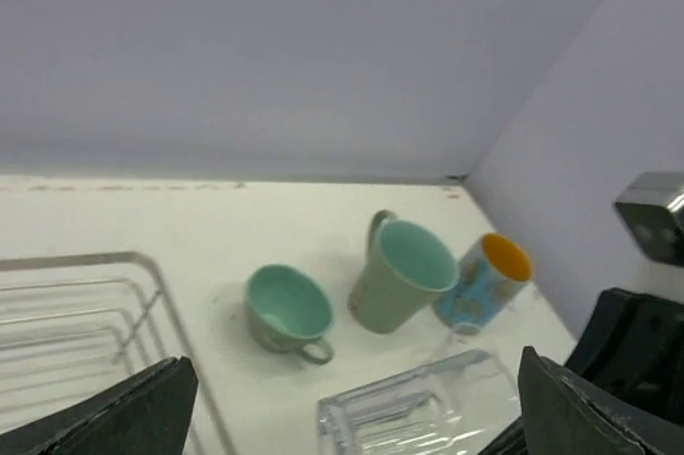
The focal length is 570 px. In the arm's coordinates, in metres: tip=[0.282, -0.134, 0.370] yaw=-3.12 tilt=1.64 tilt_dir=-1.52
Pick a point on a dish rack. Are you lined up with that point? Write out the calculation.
Dish rack: at (16, 339)
Spot straight below the gripper: below the image
Error right in the image ≈ -0.160 m
Error up in the image ≈ 0.234 m
Image right, in the arm's axes = (cos(yaw), sin(yaw)) = (cos(-3.12), sin(-3.12)) = (-1.000, -0.022)
Image up, in the arm's axes = (-sin(yaw), cos(yaw)) = (0.022, -1.000)
Move = error right × image right + error up × image up = -0.160 × (-1.000, -0.022) + 0.234 × (0.022, -1.000) = (0.165, -0.230) m
Target = tip + move = (0.282, -0.134) + (0.165, -0.230) = (0.447, -0.364) m
Length of the move = √(0.165² + (-0.230)²) = 0.283 m
Lined up (within 0.02 m)? 0.283 ≥ 0.02, so no
